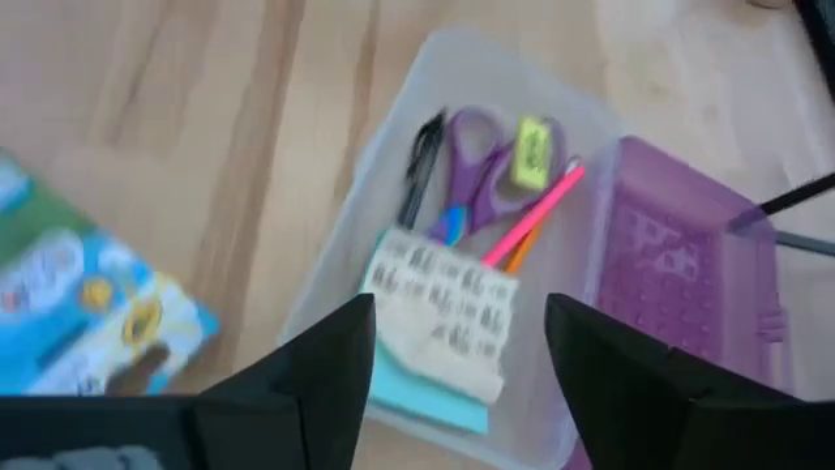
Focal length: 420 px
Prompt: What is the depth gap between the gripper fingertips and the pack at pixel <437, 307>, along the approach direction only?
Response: Something like 7.8 centimetres.

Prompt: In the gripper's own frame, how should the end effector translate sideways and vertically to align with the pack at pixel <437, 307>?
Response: Shift 0.2 centimetres to the left and 4.5 centimetres down.

